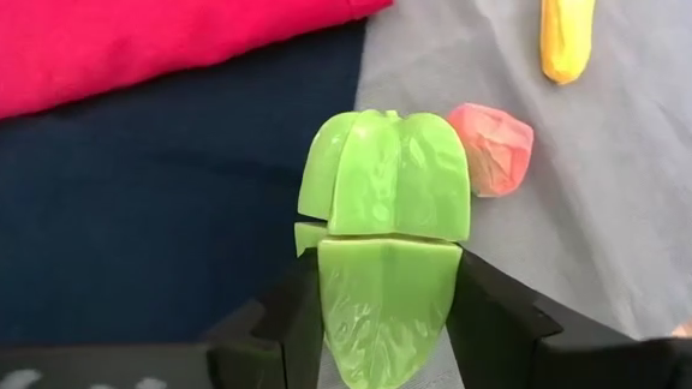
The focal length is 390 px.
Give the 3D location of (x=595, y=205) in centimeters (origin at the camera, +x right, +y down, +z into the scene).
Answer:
(9.1, 0.4, 14.1)

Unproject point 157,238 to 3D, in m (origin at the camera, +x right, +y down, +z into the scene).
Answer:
(-0.067, 0.016, 0.138)

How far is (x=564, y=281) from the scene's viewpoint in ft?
0.454

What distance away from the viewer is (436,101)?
14.7cm

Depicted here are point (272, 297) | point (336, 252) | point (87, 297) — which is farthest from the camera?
point (87, 297)

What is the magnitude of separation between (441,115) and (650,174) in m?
0.080

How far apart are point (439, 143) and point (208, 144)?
8.6cm

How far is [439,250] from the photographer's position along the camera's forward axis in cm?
9.7

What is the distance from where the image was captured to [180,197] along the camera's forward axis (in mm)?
140

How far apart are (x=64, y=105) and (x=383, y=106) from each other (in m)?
0.119

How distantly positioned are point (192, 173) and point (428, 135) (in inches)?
3.43

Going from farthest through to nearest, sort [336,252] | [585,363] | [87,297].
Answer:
[87,297]
[336,252]
[585,363]

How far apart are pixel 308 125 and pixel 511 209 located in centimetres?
8.0

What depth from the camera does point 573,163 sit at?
0.143 meters

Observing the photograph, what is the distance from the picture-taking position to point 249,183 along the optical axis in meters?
0.140

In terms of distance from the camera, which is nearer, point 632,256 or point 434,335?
point 434,335

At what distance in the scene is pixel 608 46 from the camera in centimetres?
14.9

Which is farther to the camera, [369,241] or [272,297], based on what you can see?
[369,241]

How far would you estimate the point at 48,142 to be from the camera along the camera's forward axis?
0.141m

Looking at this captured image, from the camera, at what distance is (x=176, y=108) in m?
0.143

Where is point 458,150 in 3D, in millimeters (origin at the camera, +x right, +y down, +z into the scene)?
(29, -11, 100)

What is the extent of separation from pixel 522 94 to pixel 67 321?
184mm

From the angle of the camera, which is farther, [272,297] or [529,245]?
[529,245]
